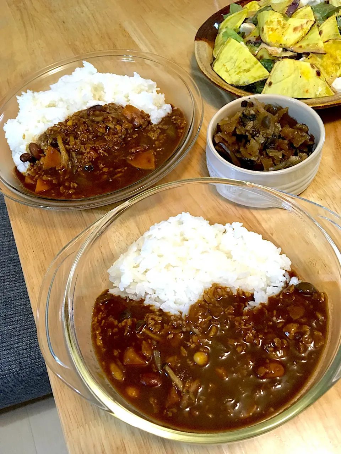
The range from the camera to the white steamed rice at x=198, y=264 is 463mm.
The distance between the lens and the white ceramic bowl at x=277, y=177 is 475mm.
The distance from the camera to the spot at pixel x=161, y=261 is 463mm.
The estimated depth of the spot at pixel x=265, y=26 from the camera is 585mm.
The spot at pixel x=265, y=34 is at a depth of 583mm.
A string stretched from the white ceramic bowl at x=277, y=177 to the white steamed rice at x=198, y=264 would measure 98mm.
